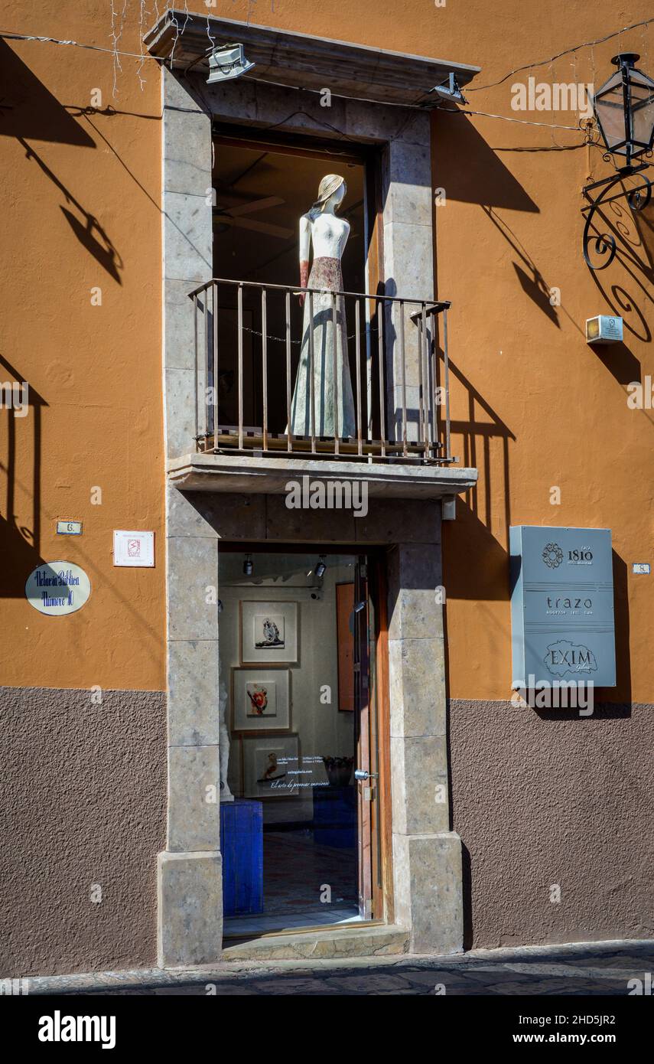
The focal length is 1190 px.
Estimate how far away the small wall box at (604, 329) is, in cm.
873.4
